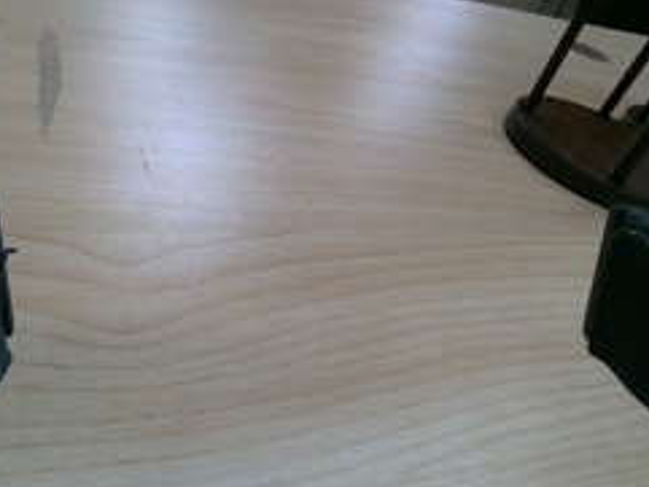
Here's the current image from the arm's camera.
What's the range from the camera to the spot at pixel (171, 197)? approximately 0.199m
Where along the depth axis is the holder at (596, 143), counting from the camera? approximately 0.342m
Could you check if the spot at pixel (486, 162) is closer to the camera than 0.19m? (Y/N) N
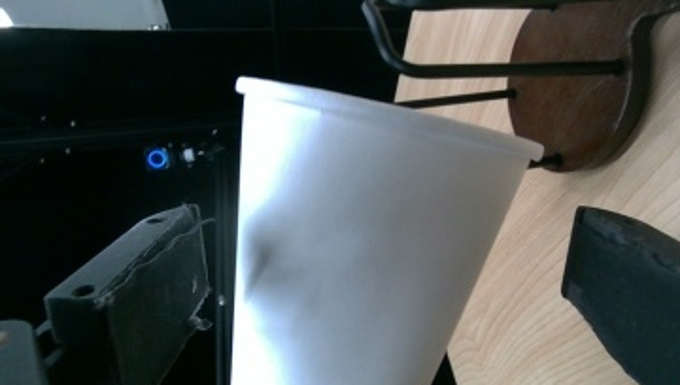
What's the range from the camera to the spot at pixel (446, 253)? approximately 0.076m
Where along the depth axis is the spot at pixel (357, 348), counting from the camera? approximately 0.078m
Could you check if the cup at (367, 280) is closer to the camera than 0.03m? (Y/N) N
